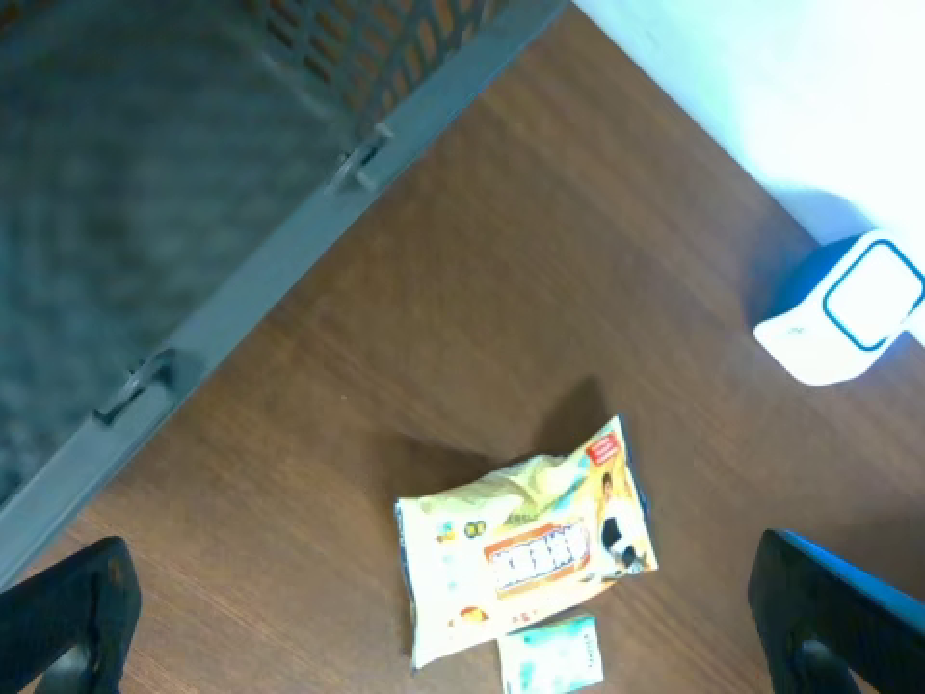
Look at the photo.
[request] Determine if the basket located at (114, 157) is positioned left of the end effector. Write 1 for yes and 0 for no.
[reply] 1
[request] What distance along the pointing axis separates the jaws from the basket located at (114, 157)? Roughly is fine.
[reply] 0.37 m
